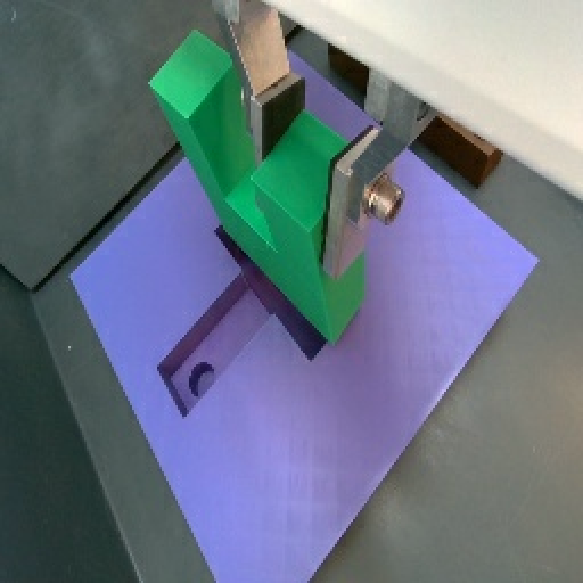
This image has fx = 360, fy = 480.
Determine whether the surface at (422, 536) is located at a distance greater than 34 cm from the camera. Answer: no
Determine whether the surface at (42, 292) is located at a distance greater than 70 cm from the camera. Answer: no
Determine whether the surface at (518, 493) is located at a distance greater than 30 cm from the camera. Answer: no
Determine whether the surface at (260, 265) is located at a distance greater than 50 cm from the camera. Answer: no
Determine whether the surface at (281, 390) is located at a distance greater than 10 cm from the camera. Answer: yes
Determine whether the surface at (436, 438) is located at a distance greater than 42 cm from the camera. Answer: no
